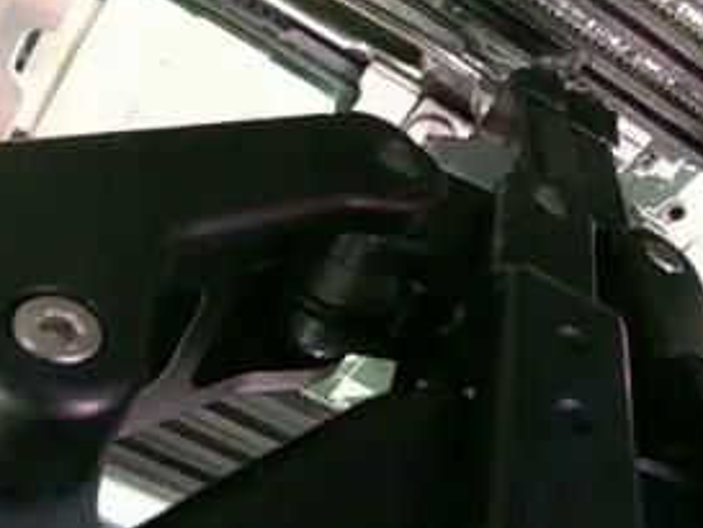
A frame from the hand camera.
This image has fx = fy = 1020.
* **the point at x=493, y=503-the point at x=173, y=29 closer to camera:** the point at x=493, y=503
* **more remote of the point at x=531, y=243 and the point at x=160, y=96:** the point at x=160, y=96
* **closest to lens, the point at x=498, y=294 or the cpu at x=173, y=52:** the point at x=498, y=294
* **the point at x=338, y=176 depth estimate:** 10.8 cm
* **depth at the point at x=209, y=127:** 10.6 cm
